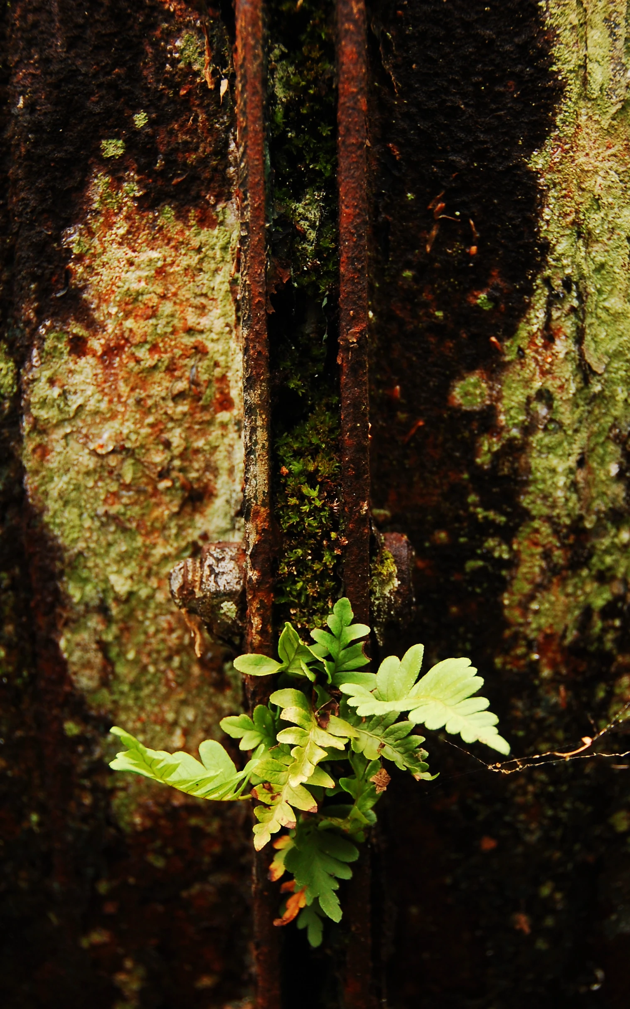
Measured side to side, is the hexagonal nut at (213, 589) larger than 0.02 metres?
yes
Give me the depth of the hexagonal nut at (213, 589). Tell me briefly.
I'd say 0.265 metres.
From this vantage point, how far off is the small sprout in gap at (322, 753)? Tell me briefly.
The depth is 0.230 metres.
